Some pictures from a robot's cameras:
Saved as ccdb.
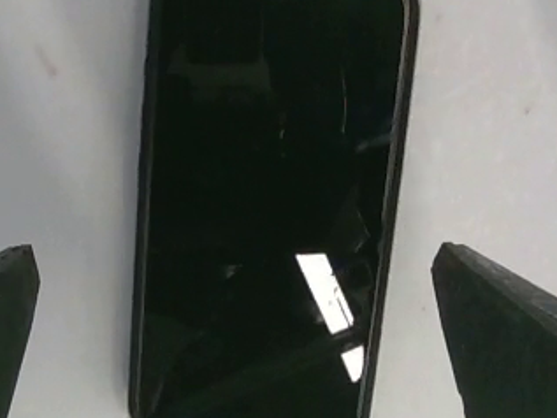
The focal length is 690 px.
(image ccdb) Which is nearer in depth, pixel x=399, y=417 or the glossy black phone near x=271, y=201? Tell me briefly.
The nearer one is the glossy black phone near x=271, y=201.

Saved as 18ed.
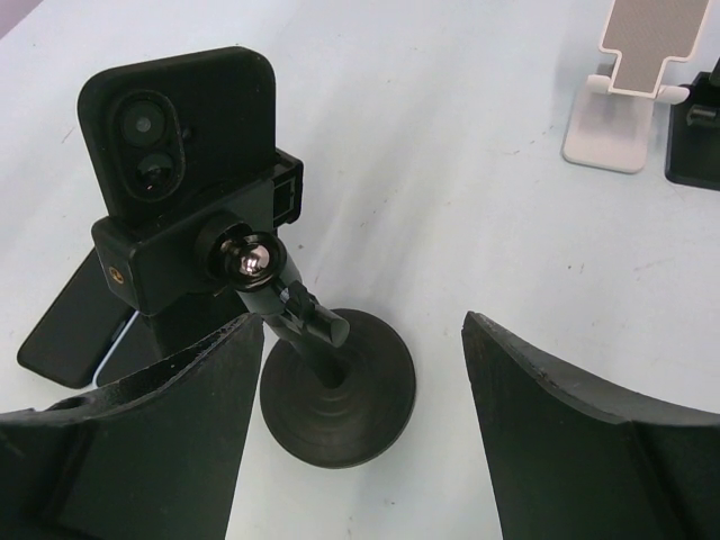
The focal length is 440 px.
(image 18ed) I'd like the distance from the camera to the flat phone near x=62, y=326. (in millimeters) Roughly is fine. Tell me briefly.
368 millimetres from the camera.

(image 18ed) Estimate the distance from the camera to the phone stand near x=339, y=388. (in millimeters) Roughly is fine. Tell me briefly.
The camera is 315 millimetres from the phone stand near x=339, y=388.

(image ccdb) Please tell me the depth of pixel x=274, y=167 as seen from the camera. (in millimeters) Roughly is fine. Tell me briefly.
Roughly 201 millimetres.

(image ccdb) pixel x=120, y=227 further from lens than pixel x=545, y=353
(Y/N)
Y

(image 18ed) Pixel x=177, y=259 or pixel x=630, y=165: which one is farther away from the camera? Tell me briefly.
I'd go with pixel x=630, y=165.

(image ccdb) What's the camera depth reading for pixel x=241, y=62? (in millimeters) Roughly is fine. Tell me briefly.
Pixel x=241, y=62 sits about 192 millimetres away.

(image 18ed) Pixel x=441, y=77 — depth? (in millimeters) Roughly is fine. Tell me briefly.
Close to 463 millimetres.

